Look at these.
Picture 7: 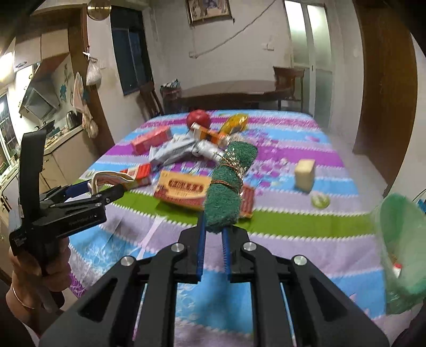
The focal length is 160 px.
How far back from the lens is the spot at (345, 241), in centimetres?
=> About 16.4 cm
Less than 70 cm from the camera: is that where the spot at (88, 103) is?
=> No
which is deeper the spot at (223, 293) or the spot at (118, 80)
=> The spot at (118, 80)
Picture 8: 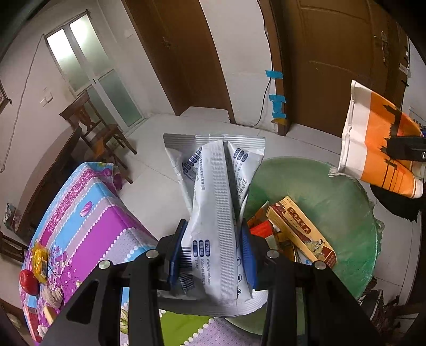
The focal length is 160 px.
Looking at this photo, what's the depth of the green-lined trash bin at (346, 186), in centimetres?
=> About 16.2 cm
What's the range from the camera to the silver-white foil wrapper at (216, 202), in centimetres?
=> About 8.9 cm
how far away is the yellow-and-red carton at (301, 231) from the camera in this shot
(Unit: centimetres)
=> About 21.9 cm
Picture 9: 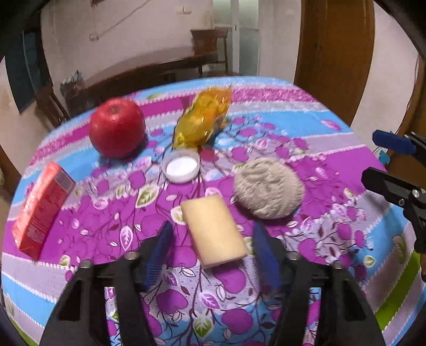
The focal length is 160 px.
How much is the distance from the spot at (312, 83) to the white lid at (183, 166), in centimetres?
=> About 202.2 cm
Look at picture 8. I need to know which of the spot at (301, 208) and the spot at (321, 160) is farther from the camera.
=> The spot at (321, 160)
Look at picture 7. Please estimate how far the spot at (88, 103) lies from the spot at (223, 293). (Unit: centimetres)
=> About 175.3 cm
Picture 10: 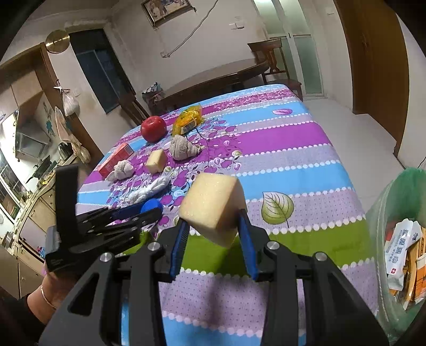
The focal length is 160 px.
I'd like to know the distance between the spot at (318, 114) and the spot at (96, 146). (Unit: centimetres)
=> About 236.2 cm
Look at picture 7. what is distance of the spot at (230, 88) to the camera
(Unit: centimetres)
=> About 122.0 cm
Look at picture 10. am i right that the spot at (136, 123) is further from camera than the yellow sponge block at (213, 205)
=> Yes
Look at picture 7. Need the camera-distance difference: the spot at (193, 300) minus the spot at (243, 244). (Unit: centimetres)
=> About 6.7 cm
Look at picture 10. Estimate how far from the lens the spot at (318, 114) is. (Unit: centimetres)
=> About 146.1 cm
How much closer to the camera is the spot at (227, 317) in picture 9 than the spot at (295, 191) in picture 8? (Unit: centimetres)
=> 15.4 cm
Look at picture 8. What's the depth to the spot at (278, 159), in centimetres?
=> About 20.4 cm
